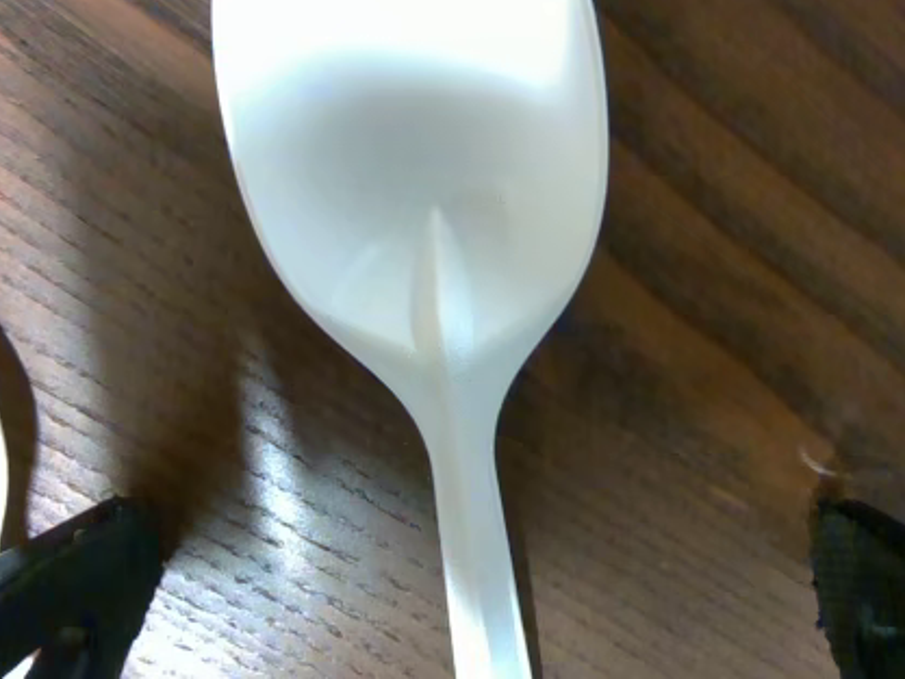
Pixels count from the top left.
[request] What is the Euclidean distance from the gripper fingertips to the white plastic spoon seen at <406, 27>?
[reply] The white plastic spoon seen at <406, 27> is 65 millimeters away.
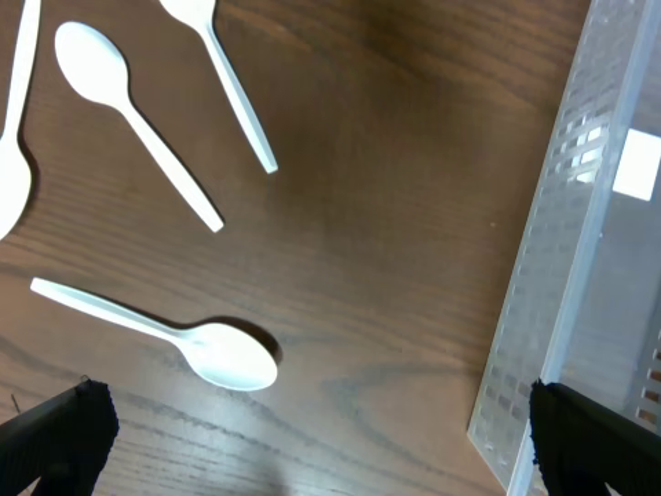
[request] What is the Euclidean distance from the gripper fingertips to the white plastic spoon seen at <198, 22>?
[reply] The white plastic spoon seen at <198, 22> is 275 millimeters away.
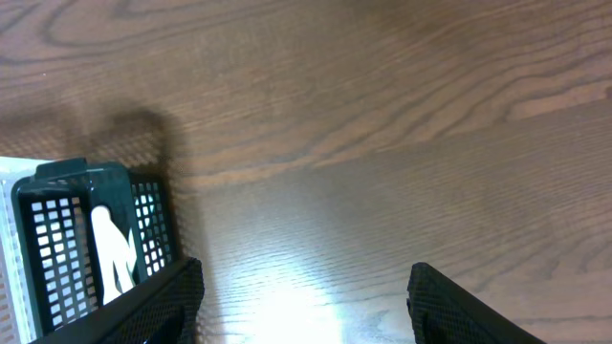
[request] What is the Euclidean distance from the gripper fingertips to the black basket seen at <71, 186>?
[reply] The black basket seen at <71, 186> is 378 millimeters away.
